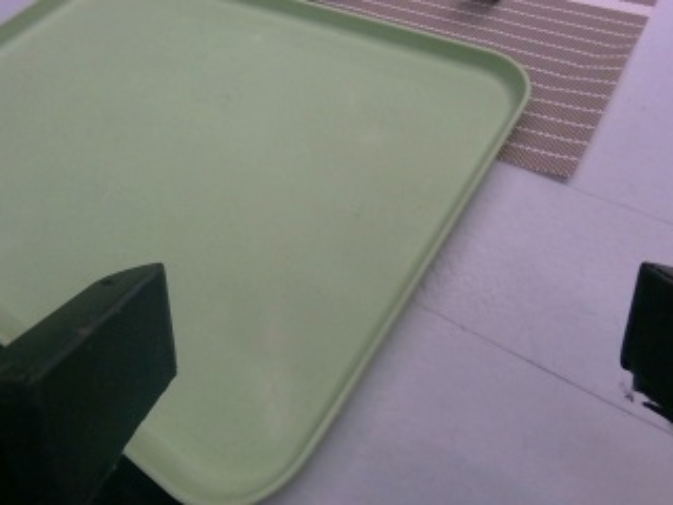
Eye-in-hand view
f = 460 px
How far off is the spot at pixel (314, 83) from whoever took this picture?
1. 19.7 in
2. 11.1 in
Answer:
2
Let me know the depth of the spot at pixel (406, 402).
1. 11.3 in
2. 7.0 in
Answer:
2
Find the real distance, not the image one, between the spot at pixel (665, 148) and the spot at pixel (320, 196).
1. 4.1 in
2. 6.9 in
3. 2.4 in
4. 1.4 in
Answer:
2
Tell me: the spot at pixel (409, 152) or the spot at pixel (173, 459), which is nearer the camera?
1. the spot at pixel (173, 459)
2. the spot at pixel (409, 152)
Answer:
1
